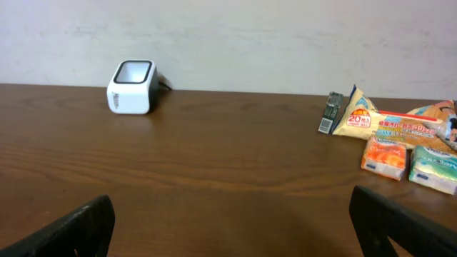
the packet at pixel (433,163) distance (gripper tips)	38.1 centimetres
